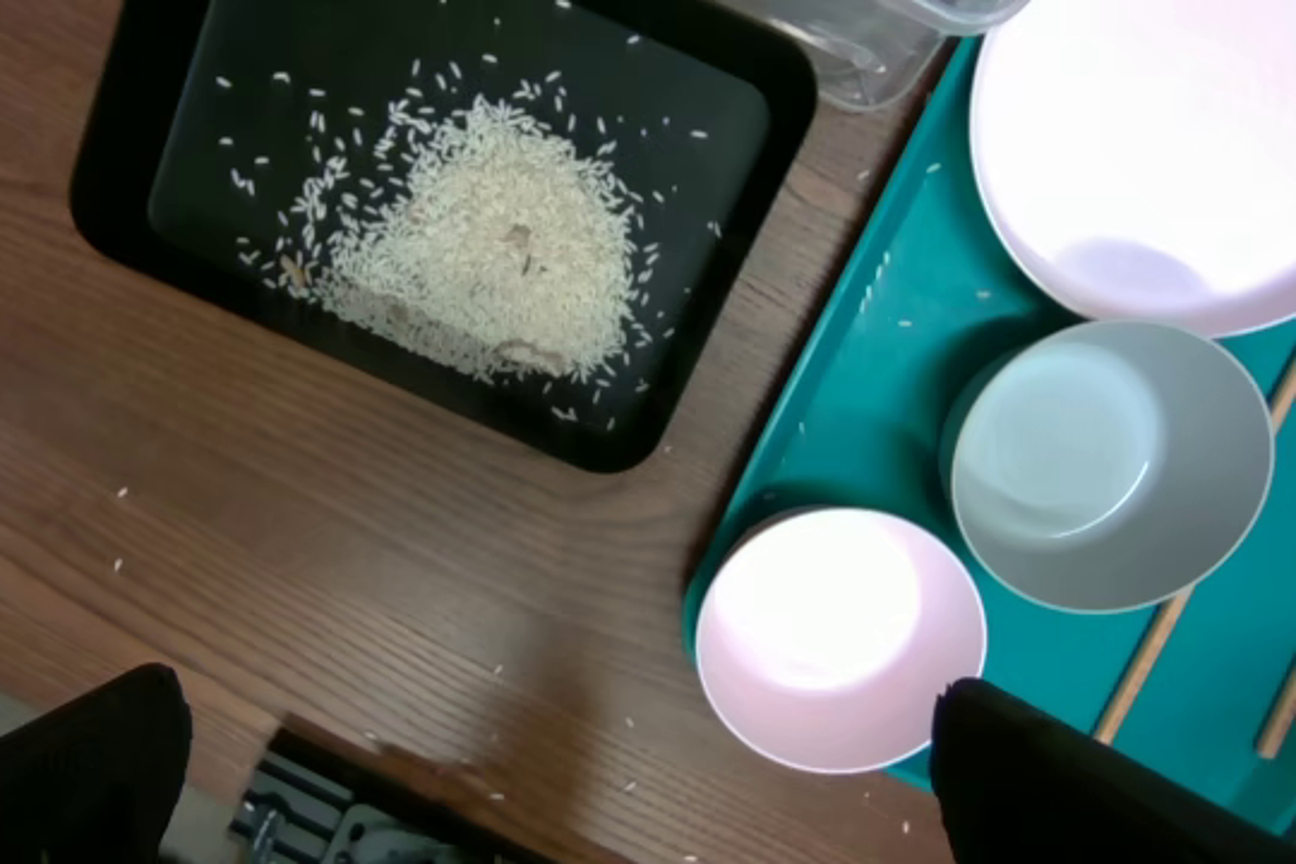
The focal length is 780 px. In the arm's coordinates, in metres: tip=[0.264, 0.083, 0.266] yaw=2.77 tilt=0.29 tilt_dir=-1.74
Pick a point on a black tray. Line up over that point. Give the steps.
Black tray: at (154, 145)
Spot straight below the gripper: (598, 409)
Offset right in the image ≈ -0.200 m
Offset up in the image ≈ 0.117 m
Image right, in the arm's axes = (cos(yaw), sin(yaw)) = (cos(2.77), sin(2.77)) = (-0.932, 0.363)
Image up, in the arm's axes = (-sin(yaw), cos(yaw)) = (-0.363, -0.932)
Move = offset right · image right + offset up · image up = -0.200 · (-0.932, 0.363) + 0.117 · (-0.363, -0.932) = (0.144, -0.182) m
Goal = tip + move = (0.264, 0.083) + (0.144, -0.182) = (0.408, -0.099) m
Length of the move = √(0.144² + (-0.182)²) = 0.232 m
Lined up already (within 0.02 m)? 0.232 ≥ 0.02, so no
